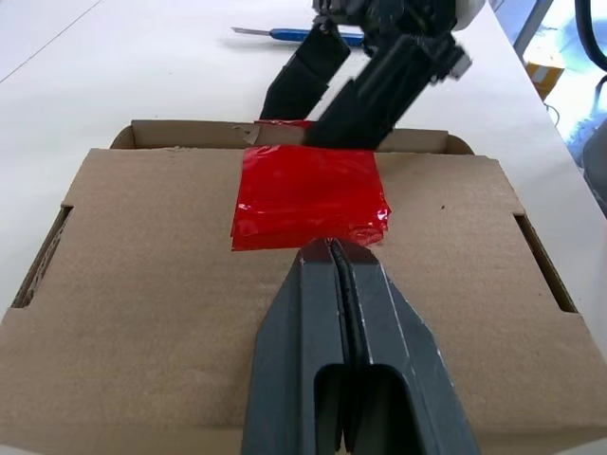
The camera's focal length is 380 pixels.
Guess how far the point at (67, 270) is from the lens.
I'd estimate 10.3 centimetres.
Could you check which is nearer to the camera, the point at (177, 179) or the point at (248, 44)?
The point at (177, 179), by the look of it.
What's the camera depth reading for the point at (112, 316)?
Estimated at 9.4 centimetres.
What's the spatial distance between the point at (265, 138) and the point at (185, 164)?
It's about 4.1 centimetres.
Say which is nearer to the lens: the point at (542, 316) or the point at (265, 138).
The point at (542, 316) sits closer.
